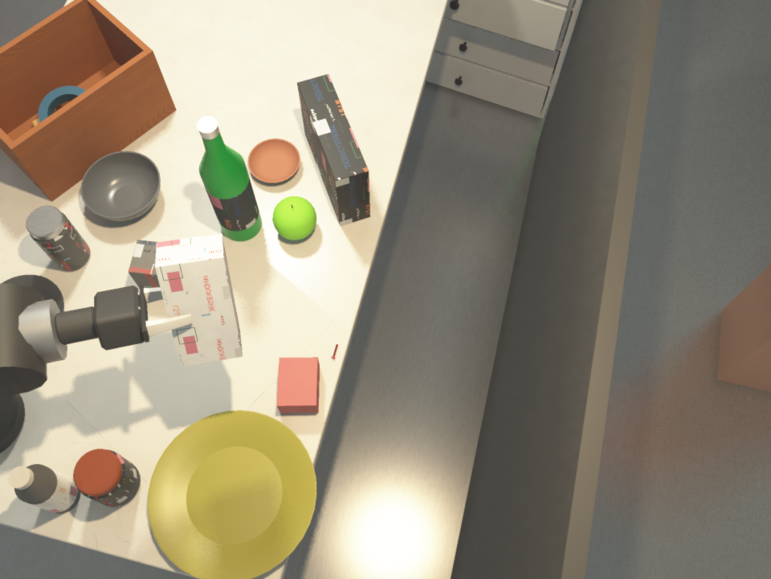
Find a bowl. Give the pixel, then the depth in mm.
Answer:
(121, 186), 1432 mm

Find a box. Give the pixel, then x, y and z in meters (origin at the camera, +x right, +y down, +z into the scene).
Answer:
(199, 297), at (-0.242, 0.010, 0.983)

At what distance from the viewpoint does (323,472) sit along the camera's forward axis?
7.028ft

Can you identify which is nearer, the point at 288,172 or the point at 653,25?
the point at 653,25

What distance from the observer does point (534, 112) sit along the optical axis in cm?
262.2

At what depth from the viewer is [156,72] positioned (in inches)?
55.10

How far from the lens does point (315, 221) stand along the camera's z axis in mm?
1358

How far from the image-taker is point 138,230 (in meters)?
1.398

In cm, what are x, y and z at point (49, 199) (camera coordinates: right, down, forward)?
(-63.3, -17.0, 142.0)

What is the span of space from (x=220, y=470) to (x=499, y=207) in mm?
1550

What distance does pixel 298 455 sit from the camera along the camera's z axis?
120.9 cm

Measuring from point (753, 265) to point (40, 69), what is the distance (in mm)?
2110

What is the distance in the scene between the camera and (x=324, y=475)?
2.138m

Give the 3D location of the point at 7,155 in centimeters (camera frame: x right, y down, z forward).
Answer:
(-73.3, -25.9, 146.2)

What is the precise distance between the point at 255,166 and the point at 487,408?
3.358 feet

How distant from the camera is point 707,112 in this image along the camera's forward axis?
2.664 metres

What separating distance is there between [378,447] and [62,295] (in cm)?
110.3

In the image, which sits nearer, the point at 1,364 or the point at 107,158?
the point at 1,364

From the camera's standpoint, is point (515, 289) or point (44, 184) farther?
point (515, 289)
